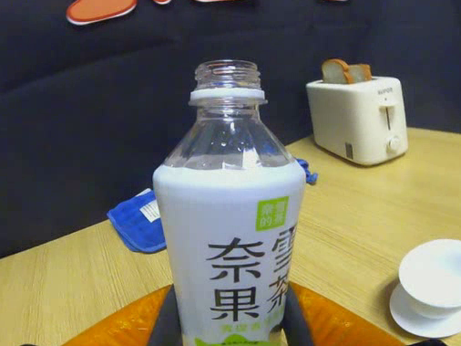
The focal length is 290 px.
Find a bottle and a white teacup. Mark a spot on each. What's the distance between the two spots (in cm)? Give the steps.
Bottle: pixel (228, 179), depth ≈ 8.7 cm
White teacup: pixel (446, 267), depth ≈ 15.8 cm
Gap in the image plane ≈ 18.2 cm
Depth gap = 15.8 - 8.7 = 7.1 cm
Total distance = √(gap in the image plane² + depth gap²) = √(18.2² + 7.1²) = 19.5 cm
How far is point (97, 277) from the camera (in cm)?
33.5
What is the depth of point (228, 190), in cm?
8.6
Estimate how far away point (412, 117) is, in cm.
62.2
